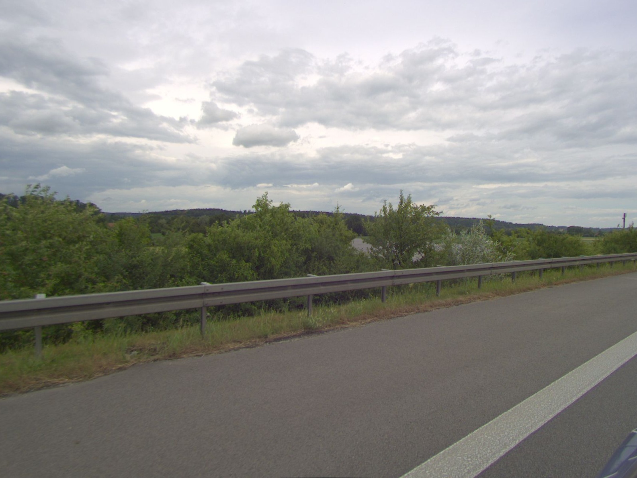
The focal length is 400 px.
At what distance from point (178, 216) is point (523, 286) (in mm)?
9066

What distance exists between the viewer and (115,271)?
315 inches

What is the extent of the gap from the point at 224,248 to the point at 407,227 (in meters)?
7.35

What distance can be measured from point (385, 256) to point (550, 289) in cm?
613

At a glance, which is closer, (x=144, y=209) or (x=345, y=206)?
(x=144, y=209)

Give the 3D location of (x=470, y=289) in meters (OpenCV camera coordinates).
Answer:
(3.78, 1.19, 9.72)

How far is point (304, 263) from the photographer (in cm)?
1223

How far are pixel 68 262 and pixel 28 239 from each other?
728 millimetres

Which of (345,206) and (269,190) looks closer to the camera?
(269,190)

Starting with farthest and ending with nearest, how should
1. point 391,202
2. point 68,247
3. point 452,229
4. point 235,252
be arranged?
point 452,229 → point 391,202 → point 235,252 → point 68,247

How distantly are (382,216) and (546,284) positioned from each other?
5854 mm

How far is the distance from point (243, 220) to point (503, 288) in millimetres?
7232

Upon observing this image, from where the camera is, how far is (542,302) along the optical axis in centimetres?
849

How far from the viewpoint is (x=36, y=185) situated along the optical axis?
7326 millimetres

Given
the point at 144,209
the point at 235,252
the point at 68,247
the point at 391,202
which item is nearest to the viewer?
the point at 68,247

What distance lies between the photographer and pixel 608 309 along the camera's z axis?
7.74 meters

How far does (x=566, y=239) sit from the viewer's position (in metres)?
20.8

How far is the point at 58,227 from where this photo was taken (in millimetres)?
8473

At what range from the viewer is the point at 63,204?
7870mm

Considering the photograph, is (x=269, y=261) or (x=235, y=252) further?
(x=235, y=252)

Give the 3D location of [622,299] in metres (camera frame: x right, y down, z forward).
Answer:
(7.07, 1.35, 9.05)

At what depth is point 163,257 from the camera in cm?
850

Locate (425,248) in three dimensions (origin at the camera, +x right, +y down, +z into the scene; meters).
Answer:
(4.11, 0.36, 15.03)
